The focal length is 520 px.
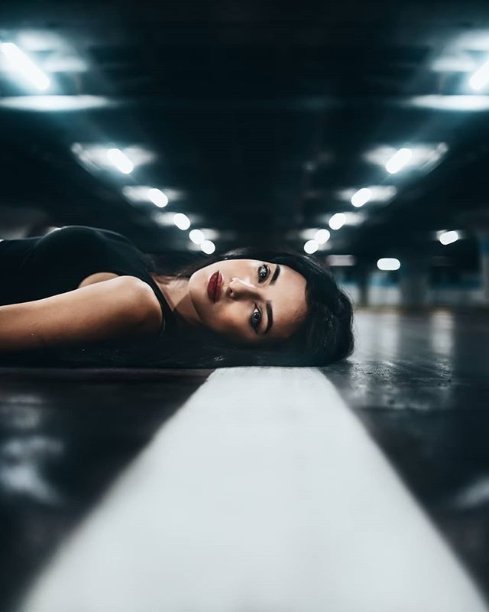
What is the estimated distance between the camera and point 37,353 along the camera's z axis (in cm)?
192

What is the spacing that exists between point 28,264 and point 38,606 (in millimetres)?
1960

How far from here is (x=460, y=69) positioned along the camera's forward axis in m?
6.75

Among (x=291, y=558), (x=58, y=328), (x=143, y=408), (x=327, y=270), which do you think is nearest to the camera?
(x=291, y=558)

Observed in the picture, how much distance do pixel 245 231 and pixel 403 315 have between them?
8.34 meters

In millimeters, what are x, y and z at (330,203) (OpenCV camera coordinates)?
(2403, -2873, 14492)

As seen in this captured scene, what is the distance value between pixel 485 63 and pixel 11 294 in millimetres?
6613

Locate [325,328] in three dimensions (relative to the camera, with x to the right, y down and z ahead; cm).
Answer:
(37, 10, 237)

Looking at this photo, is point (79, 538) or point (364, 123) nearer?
point (79, 538)

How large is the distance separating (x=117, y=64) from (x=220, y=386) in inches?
243

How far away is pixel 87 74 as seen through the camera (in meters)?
7.02

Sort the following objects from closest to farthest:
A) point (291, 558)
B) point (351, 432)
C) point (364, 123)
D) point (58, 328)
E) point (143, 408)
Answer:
point (291, 558) → point (351, 432) → point (143, 408) → point (58, 328) → point (364, 123)

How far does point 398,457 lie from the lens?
1.00 metres

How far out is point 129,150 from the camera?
33.1ft

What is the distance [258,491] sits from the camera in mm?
818

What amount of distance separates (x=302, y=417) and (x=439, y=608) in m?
0.88

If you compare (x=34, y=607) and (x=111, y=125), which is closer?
(x=34, y=607)

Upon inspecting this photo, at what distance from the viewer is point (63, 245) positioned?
7.24ft

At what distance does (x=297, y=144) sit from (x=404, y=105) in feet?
7.65

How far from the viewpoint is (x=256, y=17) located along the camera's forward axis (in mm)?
5566

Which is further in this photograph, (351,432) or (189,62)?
(189,62)

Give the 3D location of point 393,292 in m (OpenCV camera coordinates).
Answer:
(8.38, -0.75, 29.09)

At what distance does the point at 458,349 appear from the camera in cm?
358
